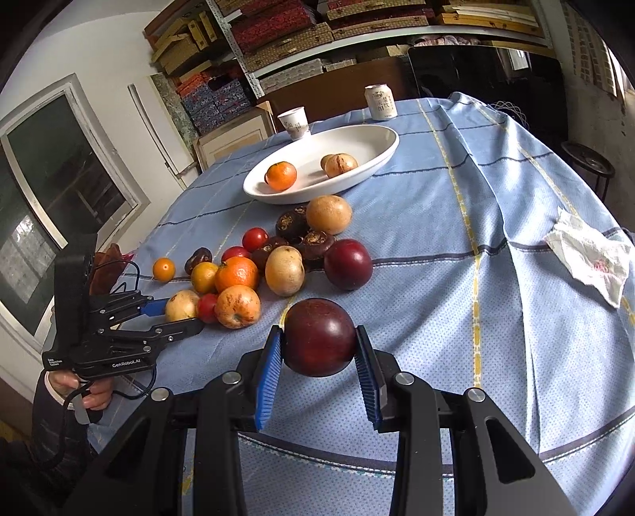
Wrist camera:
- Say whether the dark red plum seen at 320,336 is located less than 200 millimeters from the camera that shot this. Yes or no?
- Yes.
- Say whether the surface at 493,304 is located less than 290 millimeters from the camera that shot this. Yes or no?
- Yes.
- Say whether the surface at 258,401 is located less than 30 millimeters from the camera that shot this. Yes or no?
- No.
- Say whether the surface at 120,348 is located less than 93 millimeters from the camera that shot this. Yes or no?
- No.
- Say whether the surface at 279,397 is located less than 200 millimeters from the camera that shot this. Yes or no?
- Yes.
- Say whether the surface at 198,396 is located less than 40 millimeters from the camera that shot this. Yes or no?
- No.
